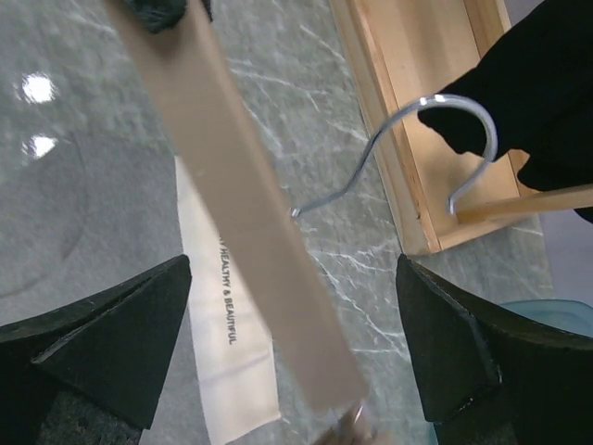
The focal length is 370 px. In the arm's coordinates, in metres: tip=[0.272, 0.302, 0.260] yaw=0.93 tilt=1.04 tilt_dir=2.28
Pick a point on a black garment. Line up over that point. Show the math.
Black garment: at (547, 93)
Going straight down, the gripper lands at: (290, 265)
Error right in the picture: about 0.224 m
Error up in the picture: about 0.132 m
Picture right, in the arm's axes = (cos(yaw), sin(yaw)) = (cos(0.93), sin(0.93)) = (0.598, 0.802)
Picture up, in the arm's axes = (-sin(yaw), cos(yaw)) = (-0.802, 0.598)
Move = error right * picture right + error up * picture up = 0.224 * (0.598, 0.802) + 0.132 * (-0.802, 0.598) = (0.028, 0.259) m
Target = tip + move = (0.272, 0.302) + (0.028, 0.259) = (0.300, 0.561) m
Distance to move = sqrt(0.028^2 + 0.259^2) = 0.261 m
Already lined up (within 0.02 m)? 0.261 >= 0.02, so no
